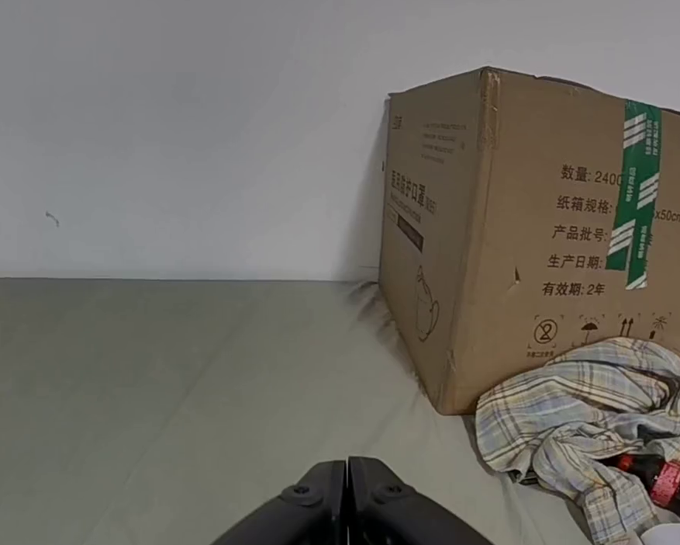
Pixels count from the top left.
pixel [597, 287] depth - 23.1 inches
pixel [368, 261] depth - 47.6 inches
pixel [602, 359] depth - 22.4 inches
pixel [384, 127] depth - 43.0 inches
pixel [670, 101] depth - 44.3 inches
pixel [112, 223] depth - 43.1 inches
